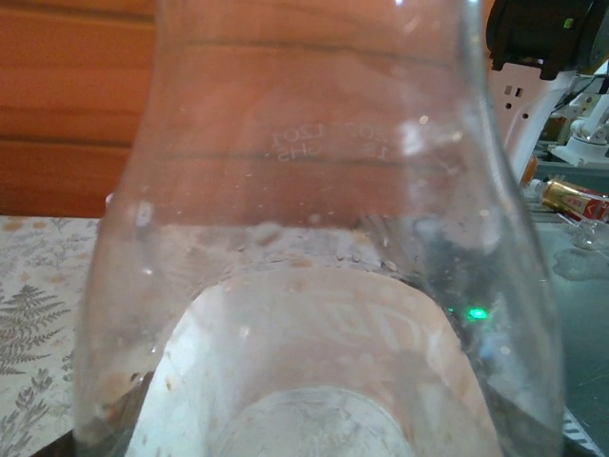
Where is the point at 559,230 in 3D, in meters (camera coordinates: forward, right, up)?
(0.836, 0.580, -0.007)

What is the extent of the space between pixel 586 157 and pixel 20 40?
1472 millimetres

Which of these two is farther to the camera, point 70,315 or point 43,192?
point 43,192

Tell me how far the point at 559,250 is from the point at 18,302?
0.933 metres

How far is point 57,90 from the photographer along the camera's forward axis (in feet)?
1.996

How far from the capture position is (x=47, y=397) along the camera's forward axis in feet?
1.225

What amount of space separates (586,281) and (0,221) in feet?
3.406

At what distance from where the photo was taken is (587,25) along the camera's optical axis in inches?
11.81

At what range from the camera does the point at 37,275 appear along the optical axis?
0.524 meters

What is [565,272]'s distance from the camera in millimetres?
682

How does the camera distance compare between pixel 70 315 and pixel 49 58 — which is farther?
pixel 49 58

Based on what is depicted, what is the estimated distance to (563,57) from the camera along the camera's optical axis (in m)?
0.314

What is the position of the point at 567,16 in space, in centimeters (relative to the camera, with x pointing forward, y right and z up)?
(30.7, 21.9, 17.7)

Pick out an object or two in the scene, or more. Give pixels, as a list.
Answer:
- labelled bottle (314,238)

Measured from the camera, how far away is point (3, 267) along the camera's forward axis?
53.1cm

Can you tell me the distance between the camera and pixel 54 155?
2.154 ft

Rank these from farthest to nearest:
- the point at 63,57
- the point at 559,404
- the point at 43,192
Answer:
the point at 43,192 → the point at 63,57 → the point at 559,404

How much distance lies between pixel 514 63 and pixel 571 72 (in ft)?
0.159
